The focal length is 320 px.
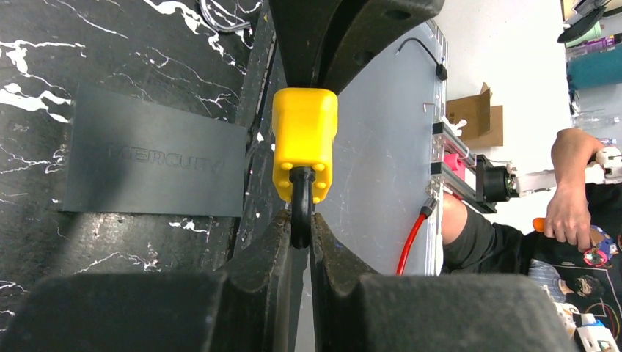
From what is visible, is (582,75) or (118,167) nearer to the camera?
(118,167)

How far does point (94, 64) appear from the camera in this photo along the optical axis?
27.3 cm

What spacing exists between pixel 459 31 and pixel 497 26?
258 millimetres

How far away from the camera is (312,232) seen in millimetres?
115

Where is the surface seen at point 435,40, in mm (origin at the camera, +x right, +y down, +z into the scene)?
(356, -378, 861)

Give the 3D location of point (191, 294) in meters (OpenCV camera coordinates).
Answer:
(-0.012, 0.012, 0.033)

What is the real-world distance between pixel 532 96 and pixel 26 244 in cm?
257.1

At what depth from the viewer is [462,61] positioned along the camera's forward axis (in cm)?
237.1

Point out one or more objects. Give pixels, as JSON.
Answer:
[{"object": "person", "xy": [568, 213]}]

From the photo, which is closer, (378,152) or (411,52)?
(378,152)

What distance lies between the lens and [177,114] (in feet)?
0.970

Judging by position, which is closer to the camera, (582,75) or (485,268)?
(485,268)

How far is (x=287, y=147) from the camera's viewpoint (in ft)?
0.408

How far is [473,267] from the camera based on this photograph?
974 mm

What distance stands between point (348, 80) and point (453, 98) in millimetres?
2513

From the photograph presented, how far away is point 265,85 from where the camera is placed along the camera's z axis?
0.416m

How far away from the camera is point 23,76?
238 mm

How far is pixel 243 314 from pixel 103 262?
10.99 inches
